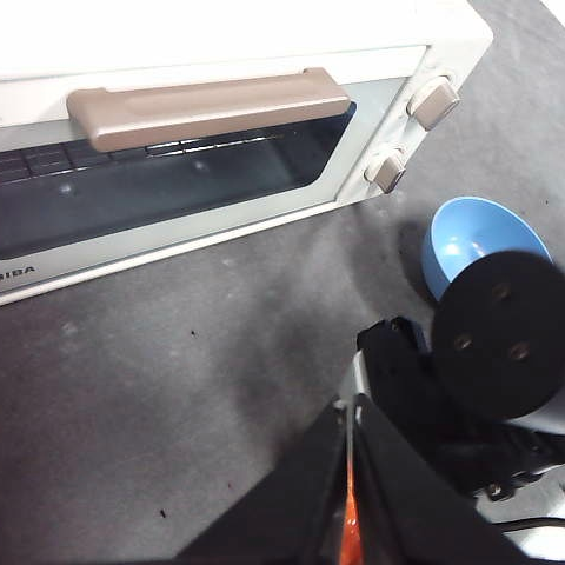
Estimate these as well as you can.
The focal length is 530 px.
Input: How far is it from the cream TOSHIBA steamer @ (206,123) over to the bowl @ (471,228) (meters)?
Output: 0.347m.
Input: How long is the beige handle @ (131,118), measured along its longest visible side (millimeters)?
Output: 134mm.
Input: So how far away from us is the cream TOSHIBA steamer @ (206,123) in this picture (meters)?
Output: 0.246m.
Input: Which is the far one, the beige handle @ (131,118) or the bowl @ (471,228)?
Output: The bowl.
